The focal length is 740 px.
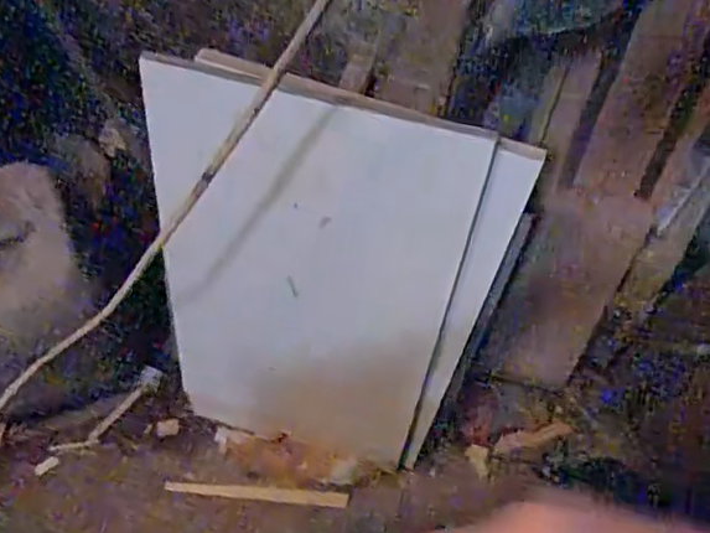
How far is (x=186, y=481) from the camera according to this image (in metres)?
1.19

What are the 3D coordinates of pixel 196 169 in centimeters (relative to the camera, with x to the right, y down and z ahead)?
(-16.6, -10.2, 77.8)

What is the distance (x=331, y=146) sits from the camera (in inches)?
30.34

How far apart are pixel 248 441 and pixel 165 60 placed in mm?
678

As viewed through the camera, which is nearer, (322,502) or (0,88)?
(0,88)

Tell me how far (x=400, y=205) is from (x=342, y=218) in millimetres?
69

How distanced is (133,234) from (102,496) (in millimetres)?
447

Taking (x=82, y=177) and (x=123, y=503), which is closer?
(x=82, y=177)

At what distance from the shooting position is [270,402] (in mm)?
1119

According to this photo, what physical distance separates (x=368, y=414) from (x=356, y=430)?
42mm

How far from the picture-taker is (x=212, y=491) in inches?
46.70

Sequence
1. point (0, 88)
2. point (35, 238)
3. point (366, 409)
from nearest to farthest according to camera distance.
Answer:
point (0, 88) → point (35, 238) → point (366, 409)

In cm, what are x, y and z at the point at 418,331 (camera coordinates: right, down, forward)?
(8.4, 8.6, 98.1)

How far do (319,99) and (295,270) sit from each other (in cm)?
25.9

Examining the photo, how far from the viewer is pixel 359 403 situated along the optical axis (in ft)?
3.61

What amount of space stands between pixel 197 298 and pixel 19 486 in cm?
47.6

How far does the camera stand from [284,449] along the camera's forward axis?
1195 mm

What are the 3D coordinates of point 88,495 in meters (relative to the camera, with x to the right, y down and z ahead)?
(-0.419, 0.359, 1.166)

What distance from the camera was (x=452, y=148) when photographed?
752mm

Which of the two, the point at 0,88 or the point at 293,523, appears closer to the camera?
the point at 0,88

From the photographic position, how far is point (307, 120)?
2.439ft

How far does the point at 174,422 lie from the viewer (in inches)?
47.49

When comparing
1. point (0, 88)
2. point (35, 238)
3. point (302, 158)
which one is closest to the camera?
point (302, 158)
